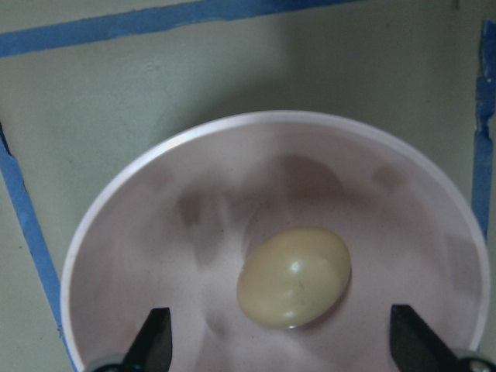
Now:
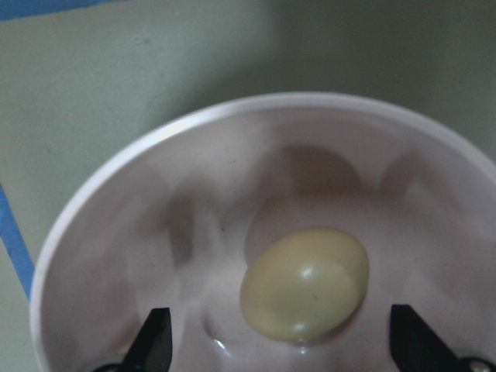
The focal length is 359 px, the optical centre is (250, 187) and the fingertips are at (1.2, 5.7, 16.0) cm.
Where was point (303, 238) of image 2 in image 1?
[292, 236]
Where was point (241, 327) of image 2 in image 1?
[239, 320]
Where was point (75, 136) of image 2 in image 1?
[94, 149]
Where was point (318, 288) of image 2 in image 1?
[304, 279]
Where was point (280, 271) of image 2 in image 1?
[271, 265]
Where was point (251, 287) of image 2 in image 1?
[246, 280]
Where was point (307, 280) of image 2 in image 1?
[295, 271]
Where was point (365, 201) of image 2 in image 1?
[347, 205]
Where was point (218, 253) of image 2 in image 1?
[217, 252]
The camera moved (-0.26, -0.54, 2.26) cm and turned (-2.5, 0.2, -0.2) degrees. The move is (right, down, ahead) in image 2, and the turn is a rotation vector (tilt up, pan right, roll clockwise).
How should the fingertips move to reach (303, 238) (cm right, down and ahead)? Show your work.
Match in image 1: (292, 236)
Lens distortion: small
Without the rotation = (292, 236) rotated by (2.5, -0.2, 0.2) degrees = (290, 220)
Shift in y = 220 - 238 = -18 px
Pixels from centre = 220 - 187 = 33 px
Depth = (focal length * move down - pixels from centre * move ahead) / shift = (359 * (-0.54) - 33 * 2.26) / (-18) = (-193.86 - 74.58) / (-18) = -268.44 / (-18) = 14.9 cm
Right of the camera = (x - centre x) * depth / focal length = (303 - 250) * 14.9 / 359 = 2.2 cm
Down from the camera = (y - centre y) * depth / focal length = (238 - 187) * 14.9 / 359 = 2.1 cm
From the fingertips = (right, down, depth) - fingertips = (2.2, 2.1, 14.9) - (1.2, 5.7, 16.0) = (1.0, -3.6, -1.1) cm
Between the fingers? no
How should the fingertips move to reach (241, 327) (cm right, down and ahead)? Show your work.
Match in image 1: (239, 320)
Lens distortion: small
Without the rotation = (239, 320) rotated by (2.5, -0.2, 0.2) degrees = (237, 302)
Shift in y = 302 - 327 = -25 px
Pixels from centre = 302 - 187 = 115 px
Depth = (focal length * move down - pixels from centre * move ahead) / shift = (359 * (-0.54) - 115 * 2.26) / (-25) = (-193.86 - 259.9) / (-25) = -453.76 / (-25) = 18.2 cm
Right of the camera = (x - centre x) * depth / focal length = (241 - 250) * 18.2 / 359 = -0.5 cm
Down from the camera = (y - centre y) * depth / focal length = (327 - 187) * 18.2 / 359 = 7.1 cm
From the fingertips = (right, down, depth) - fingertips = (-0.5, 7.1, 18.2) - (1.2, 5.7, 16.0) = (-1.7, 1.4, 2.2) cm
Between the fingers? no
